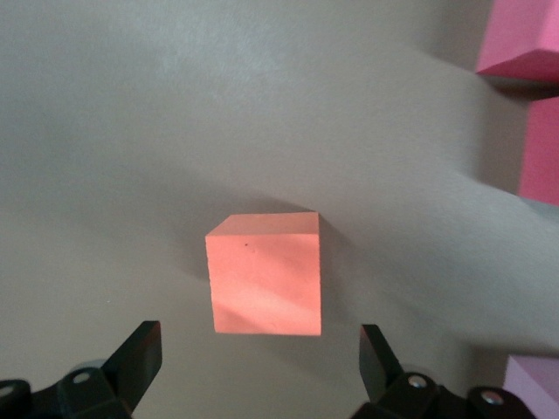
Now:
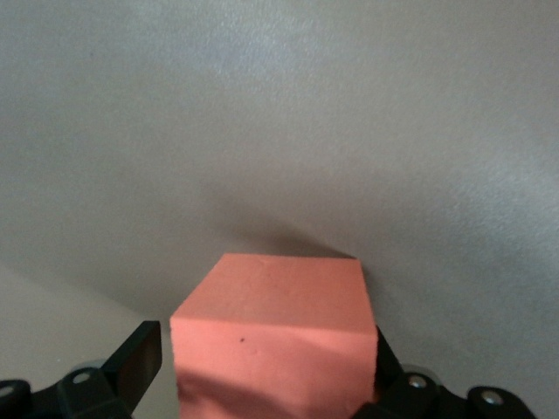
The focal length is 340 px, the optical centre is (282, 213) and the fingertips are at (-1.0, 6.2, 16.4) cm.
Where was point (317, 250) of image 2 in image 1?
[289, 209]
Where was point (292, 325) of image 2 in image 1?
[274, 233]
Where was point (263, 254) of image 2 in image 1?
[255, 213]
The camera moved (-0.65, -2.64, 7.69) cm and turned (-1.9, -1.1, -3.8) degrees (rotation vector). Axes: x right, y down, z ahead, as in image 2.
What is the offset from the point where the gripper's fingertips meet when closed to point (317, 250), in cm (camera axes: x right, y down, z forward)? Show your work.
Match in image 1: (289, 209)
Lens distortion: small
Corrected for the turn = (289, 209) rotated by (1.9, 1.1, 3.8) degrees = (296, 198)
Parallax in y = 198 − 250 = -52 px
Pixels from centre = 198 − 213 = -15 px
Depth = (focal length × move down − pixels from centre × move ahead) / parallax = (340 × (-2.64) − (-15) × 7.69) / (-52) = (-897.6 − (-115.35)) / (-52) = -782.25 / (-52) = 15.0 cm
Right of the camera = (x − centre x) × depth / focal length = (317 − 282) × 15.0 / 340 = 1.5 cm
Down from the camera = (y − centre y) × depth / focal length = (250 − 213) × 15.0 / 340 = 1.6 cm
From the fingertips = (right, down, depth) − fingertips = (1.5, 1.6, 15.0) − (-1.0, 6.2, 16.4) = (2.5, -4.6, -1.4) cm
Between the fingers? no
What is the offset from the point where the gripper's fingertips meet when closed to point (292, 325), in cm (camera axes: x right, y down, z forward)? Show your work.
Match in image 1: (274, 233)
Lens distortion: small
Corrected for the turn = (274, 233) rotated by (1.9, 1.1, 3.8) degrees = (280, 221)
Parallax in y = 221 − 325 = -104 px
Pixels from centre = 221 − 213 = 8 px
Depth = (focal length × move down − pixels from centre × move ahead) / parallax = (340 × (-2.64) − 8 × 7.69) / (-104) = (-897.6 − 61.52) / (-104) = -959.12 / (-104) = 9.2 cm
Right of the camera = (x − centre x) × depth / focal length = (292 − 282) × 9.2 / 340 = 0.3 cm
Down from the camera = (y − centre y) × depth / focal length = (325 − 213) × 9.2 / 340 = 3.0 cm
From the fingertips = (right, down, depth) − fingertips = (0.3, 3.0, 9.2) − (-1.0, 6.2, 16.4) = (1.3, -3.2, -7.2) cm
Between the fingers? no
